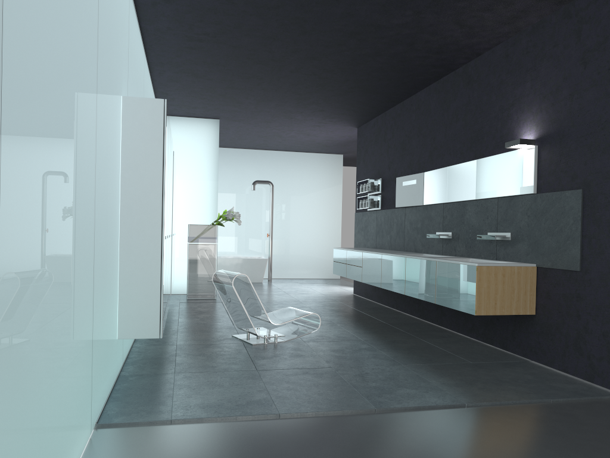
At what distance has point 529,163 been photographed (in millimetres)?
5937

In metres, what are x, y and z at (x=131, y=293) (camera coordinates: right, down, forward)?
(-1.59, 0.48, 4.84)

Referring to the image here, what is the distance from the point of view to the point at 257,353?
5955mm

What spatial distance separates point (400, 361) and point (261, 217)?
33.5 feet

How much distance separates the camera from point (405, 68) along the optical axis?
25.1ft

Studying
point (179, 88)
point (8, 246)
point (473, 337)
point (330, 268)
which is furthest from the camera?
point (330, 268)

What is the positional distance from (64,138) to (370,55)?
17.7 ft

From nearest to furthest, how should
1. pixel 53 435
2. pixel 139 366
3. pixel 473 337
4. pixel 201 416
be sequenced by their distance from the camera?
1. pixel 53 435
2. pixel 201 416
3. pixel 139 366
4. pixel 473 337

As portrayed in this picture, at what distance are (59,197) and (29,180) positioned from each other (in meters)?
0.51

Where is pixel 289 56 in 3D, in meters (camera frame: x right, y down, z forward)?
(-0.22, -2.53, 7.25)

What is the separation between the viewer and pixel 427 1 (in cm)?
546

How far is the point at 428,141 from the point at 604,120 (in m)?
3.72

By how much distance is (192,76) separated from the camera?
27.3ft

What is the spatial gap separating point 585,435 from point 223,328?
4.82 meters

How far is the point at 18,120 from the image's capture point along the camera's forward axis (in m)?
1.87

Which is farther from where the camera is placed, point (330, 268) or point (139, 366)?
point (330, 268)

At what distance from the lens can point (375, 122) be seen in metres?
10.9

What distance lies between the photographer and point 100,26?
3.59 meters

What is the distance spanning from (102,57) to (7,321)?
248 cm

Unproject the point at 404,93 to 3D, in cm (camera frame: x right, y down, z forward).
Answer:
(169, -251, 900)

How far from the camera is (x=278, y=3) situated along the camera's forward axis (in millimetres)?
5596

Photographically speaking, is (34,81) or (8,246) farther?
(34,81)

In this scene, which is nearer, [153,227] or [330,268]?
[153,227]
